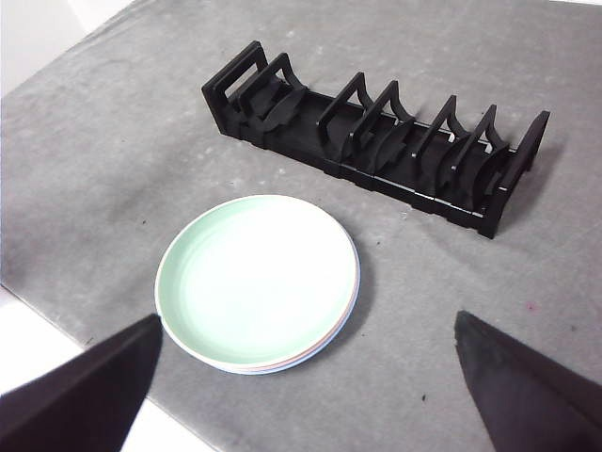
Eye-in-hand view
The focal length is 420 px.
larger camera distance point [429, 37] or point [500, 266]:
point [429, 37]
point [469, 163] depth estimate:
48.3 cm
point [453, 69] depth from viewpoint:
62.1 cm
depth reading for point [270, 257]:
47.4 cm
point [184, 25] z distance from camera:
84.3 cm
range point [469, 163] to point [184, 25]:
64.6 cm
